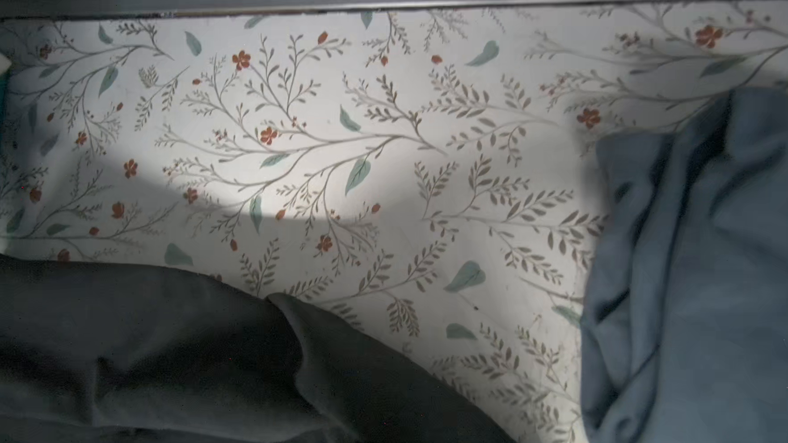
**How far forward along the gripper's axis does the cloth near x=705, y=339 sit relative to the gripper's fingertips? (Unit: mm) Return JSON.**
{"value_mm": 54}

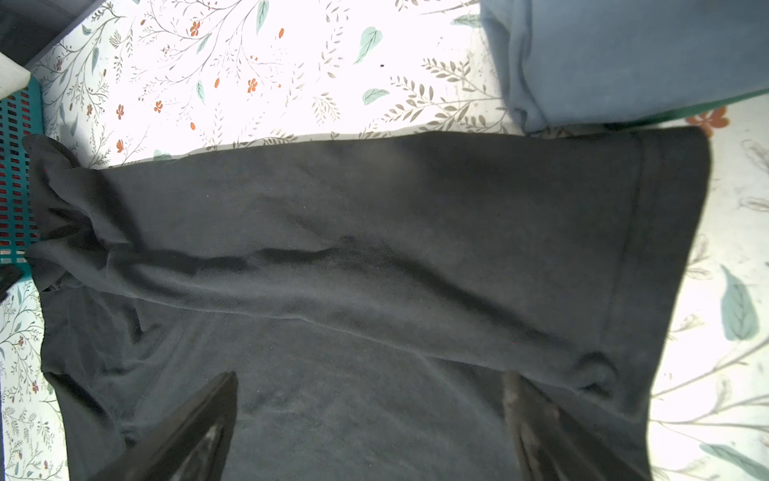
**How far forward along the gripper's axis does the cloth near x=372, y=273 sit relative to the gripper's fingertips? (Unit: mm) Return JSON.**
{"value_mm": 94}

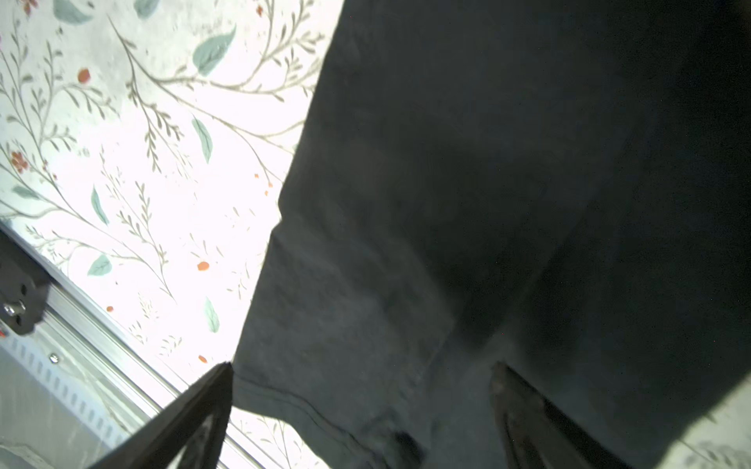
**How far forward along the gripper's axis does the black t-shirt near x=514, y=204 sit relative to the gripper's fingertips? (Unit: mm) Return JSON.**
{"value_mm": 46}

